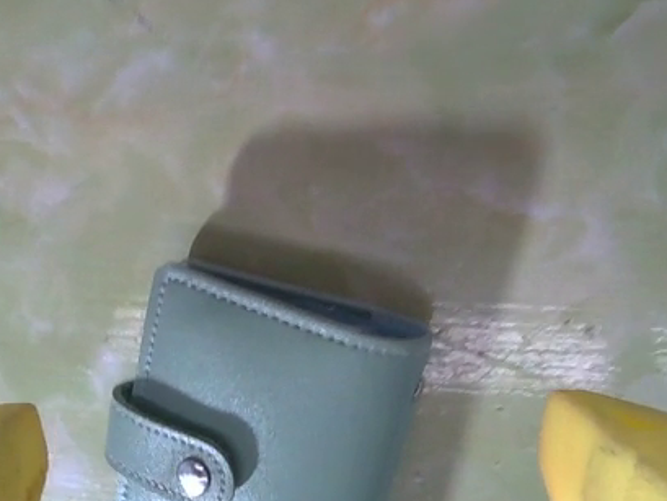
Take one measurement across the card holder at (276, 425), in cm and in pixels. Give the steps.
Actual span ≈ 7.9 cm
Edges: (111, 404), (392, 477)
Apparent span = √((392 − 111)² + (477 − 404)²) = 290 px
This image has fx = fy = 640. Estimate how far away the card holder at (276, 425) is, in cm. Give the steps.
Depth = focal length × actual span ÷ apparent span = 640 × 7.9 ÷ 290 = 17.4 cm
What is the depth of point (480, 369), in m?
0.17
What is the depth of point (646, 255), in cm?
15.7
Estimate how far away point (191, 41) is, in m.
0.17
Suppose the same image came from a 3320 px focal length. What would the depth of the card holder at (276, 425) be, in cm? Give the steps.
Depth = focal length × actual span ÷ apparent span = 3320 × 7.9 ÷ 290 = 90.4 cm
